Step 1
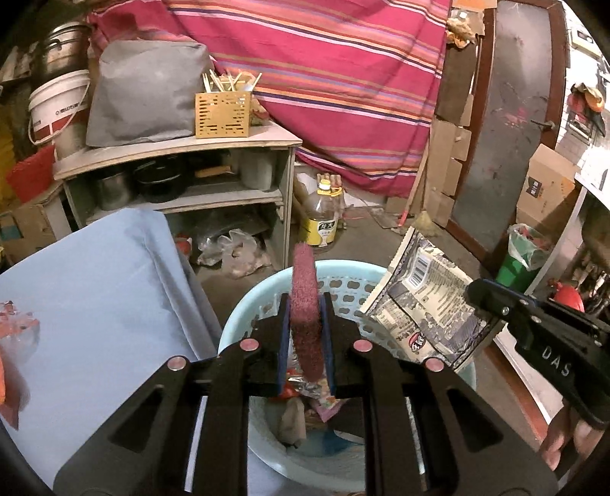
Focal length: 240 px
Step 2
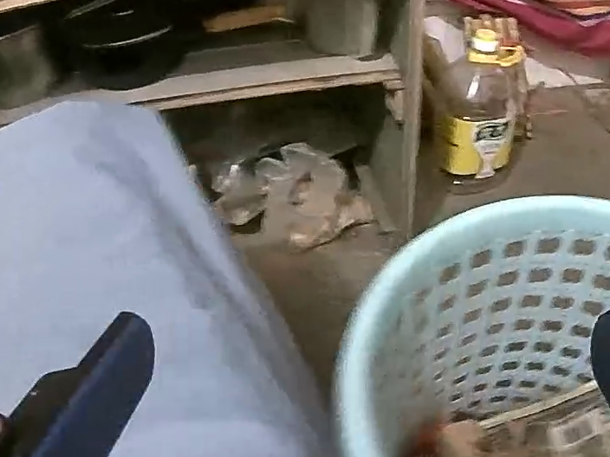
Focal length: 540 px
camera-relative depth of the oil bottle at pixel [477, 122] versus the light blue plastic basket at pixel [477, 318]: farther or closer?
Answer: farther
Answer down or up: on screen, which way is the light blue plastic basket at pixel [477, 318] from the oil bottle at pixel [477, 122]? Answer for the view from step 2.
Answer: down
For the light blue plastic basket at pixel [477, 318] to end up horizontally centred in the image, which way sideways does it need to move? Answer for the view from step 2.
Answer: left
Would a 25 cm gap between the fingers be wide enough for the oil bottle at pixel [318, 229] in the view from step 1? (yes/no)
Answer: yes
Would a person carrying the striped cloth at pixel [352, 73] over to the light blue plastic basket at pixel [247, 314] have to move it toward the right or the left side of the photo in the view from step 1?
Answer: left
